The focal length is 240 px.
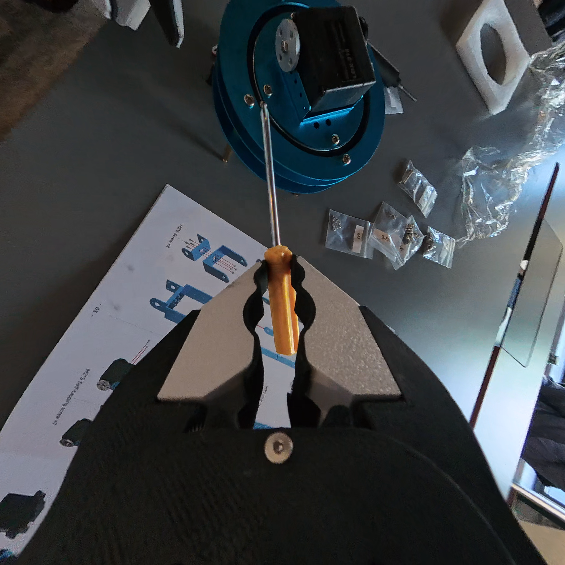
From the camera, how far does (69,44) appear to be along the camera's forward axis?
39.73 inches

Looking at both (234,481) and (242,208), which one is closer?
(234,481)

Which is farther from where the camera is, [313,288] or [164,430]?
[313,288]

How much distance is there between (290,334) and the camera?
0.15 meters

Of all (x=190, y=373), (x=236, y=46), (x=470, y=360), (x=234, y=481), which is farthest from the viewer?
(x=470, y=360)

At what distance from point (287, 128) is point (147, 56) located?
0.440 feet

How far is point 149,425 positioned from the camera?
0.190 feet

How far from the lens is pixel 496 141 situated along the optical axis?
1.192ft

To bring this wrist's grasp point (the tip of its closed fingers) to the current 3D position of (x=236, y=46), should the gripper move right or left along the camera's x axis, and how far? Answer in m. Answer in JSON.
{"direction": "left", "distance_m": 0.024}

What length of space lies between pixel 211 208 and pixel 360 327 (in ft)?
0.54

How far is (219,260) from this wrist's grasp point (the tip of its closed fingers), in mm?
72

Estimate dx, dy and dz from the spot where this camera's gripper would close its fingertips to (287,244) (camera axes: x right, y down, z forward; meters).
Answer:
(0.007, -0.023, 0.077)

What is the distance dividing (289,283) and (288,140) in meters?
0.09

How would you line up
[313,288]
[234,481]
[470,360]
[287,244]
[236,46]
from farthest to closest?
[470,360] → [287,244] → [236,46] → [313,288] → [234,481]

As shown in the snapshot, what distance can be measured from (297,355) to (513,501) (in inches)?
120.54

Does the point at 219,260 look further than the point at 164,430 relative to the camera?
Yes

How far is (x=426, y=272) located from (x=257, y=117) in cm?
27.8

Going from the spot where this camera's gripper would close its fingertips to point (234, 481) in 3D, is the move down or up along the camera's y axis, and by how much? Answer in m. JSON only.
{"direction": "down", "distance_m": 0.051}

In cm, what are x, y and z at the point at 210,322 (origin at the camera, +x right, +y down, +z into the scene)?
(-2.7, 1.5, 8.9)

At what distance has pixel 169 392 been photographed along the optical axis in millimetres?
65

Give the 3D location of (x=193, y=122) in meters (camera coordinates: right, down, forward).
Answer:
(-0.073, -0.130, 0.193)

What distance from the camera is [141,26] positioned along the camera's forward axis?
17.7cm

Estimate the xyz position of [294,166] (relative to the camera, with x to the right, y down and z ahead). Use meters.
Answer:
(0.007, -0.072, 0.147)

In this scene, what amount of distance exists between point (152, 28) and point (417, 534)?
0.30 m

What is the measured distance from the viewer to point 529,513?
203.4 cm

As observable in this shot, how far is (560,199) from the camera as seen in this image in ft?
1.49

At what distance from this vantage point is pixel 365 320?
0.09m
